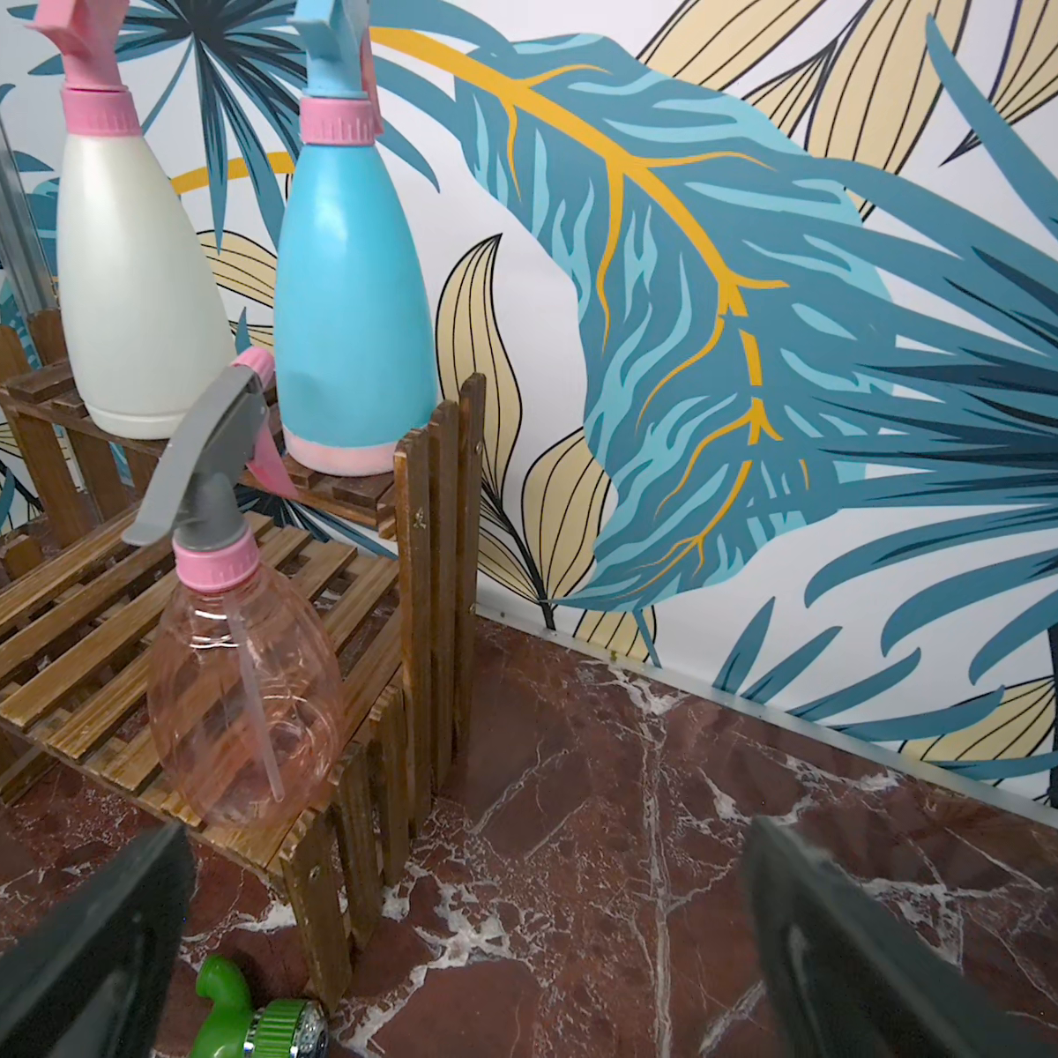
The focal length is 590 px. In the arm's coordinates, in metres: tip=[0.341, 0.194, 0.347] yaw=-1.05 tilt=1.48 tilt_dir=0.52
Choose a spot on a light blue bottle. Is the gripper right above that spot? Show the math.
Light blue bottle: at (352, 317)
Going straight down, the gripper lands: below the picture
Offset right in the picture: about -0.053 m
Offset up in the picture: about 0.215 m
Picture right, in the arm's axes = (cos(yaw), sin(yaw)) = (cos(-1.05), sin(-1.05)) = (0.498, -0.867)
Picture up, in the arm's axes = (-sin(yaw), cos(yaw)) = (0.867, 0.498)
Move = offset right * picture right + offset up * picture up = -0.053 * (0.498, -0.867) + 0.215 * (0.867, 0.498) = (0.160, 0.153) m
Target = tip + move = (0.341, 0.194) + (0.160, 0.153) = (0.501, 0.347) m
Distance to move = sqrt(0.160^2 + 0.153^2) = 0.221 m
Lined up (within 0.02 m)? 0.221 >= 0.02, so no
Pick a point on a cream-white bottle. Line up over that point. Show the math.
Cream-white bottle: at (146, 328)
Going straight down, the gripper lands: below the picture
Offset right in the picture: about -0.162 m
Offset up in the picture: about 0.244 m
Picture right, in the arm's axes = (cos(yaw), sin(yaw)) = (cos(-1.05), sin(-1.05)) = (0.498, -0.867)
Picture up, in the arm's axes = (-sin(yaw), cos(yaw)) = (0.867, 0.498)
Move = offset right * picture right + offset up * picture up = -0.162 * (0.498, -0.867) + 0.244 * (0.867, 0.498) = (0.131, 0.262) m
Target = tip + move = (0.341, 0.194) + (0.131, 0.262) = (0.472, 0.456) m
Distance to move = sqrt(0.131^2 + 0.262^2) = 0.293 m
Lined up before the move (within 0.02 m)? 0.293 >= 0.02, so no
